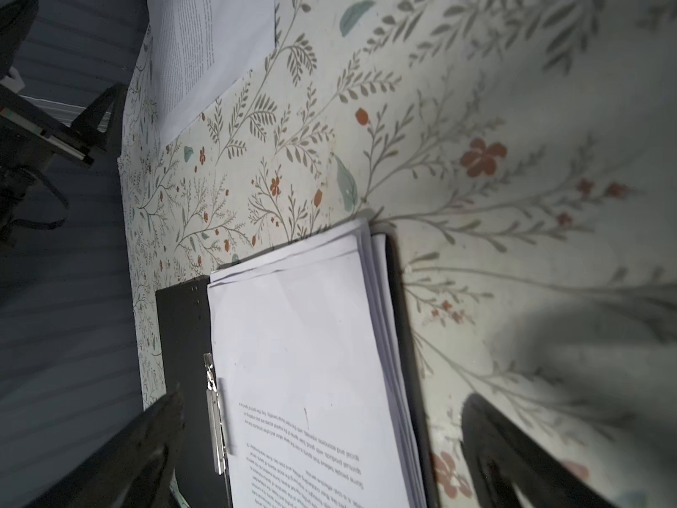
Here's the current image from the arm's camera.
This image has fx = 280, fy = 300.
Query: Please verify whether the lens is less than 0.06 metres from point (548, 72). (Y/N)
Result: N.
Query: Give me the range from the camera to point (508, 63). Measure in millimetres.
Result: Approximately 101 millimetres.
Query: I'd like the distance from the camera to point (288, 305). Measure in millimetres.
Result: Approximately 193 millimetres.
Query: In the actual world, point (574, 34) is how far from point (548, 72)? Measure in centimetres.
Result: Approximately 1.0 centimetres.
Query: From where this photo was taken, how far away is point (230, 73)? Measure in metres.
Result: Approximately 0.237 metres.
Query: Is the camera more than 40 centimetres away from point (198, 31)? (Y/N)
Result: N.
